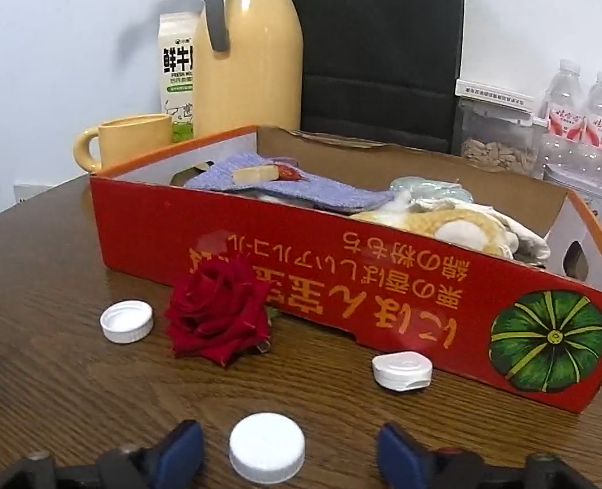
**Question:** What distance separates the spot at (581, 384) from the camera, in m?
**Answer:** 0.165 meters

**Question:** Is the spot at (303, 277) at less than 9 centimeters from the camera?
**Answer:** No

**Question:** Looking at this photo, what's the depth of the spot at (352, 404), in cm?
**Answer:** 17.8 centimeters

